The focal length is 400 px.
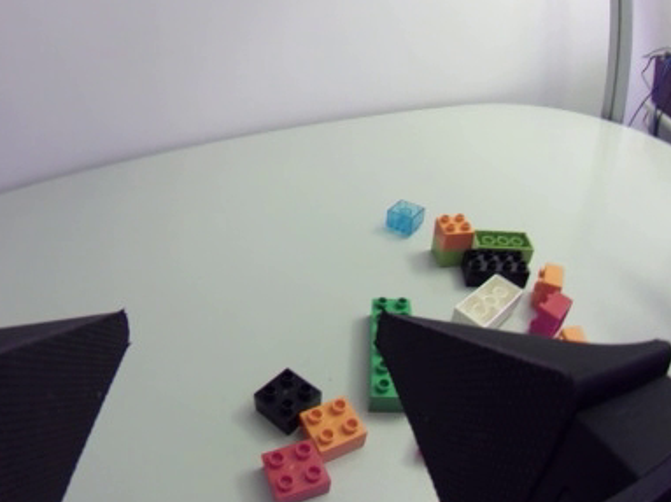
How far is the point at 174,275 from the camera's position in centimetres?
36.7

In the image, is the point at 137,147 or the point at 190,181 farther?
the point at 137,147

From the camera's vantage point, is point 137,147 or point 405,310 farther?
point 137,147

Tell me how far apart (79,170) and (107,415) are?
0.559 m

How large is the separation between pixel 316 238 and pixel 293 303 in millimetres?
102

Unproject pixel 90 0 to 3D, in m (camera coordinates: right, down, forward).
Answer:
(-0.381, -0.411, 0.461)

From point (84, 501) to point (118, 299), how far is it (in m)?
0.204

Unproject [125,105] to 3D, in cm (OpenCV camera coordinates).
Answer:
(-35.9, -25.4, 58.9)

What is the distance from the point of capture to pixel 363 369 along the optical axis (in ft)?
0.932

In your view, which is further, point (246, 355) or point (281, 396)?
point (246, 355)

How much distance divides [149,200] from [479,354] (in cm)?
51.7

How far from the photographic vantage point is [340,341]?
306 millimetres

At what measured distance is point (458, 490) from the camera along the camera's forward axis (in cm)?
7.4

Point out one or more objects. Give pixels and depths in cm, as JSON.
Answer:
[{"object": "long green brick", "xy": [382, 390], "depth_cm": 24.3}, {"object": "red brick", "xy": [296, 469], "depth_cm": 19.8}, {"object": "white brick", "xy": [487, 299], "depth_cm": 31.1}]

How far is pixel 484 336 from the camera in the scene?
79 millimetres

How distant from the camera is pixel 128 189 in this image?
0.528 metres

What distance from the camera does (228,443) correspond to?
0.228 m

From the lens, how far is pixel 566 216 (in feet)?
1.511
